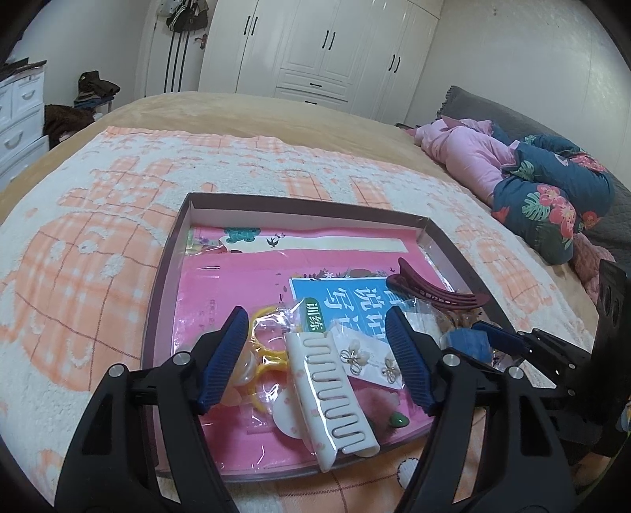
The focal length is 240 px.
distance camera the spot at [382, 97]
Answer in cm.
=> about 233.0 cm
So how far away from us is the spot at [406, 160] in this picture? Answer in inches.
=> about 29.7 in
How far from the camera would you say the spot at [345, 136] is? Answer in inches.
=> about 30.2 in
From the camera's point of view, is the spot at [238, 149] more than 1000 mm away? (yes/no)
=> no
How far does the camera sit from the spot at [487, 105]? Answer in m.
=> about 1.306 m
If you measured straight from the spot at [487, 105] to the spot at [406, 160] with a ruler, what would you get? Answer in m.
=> about 1.469 m
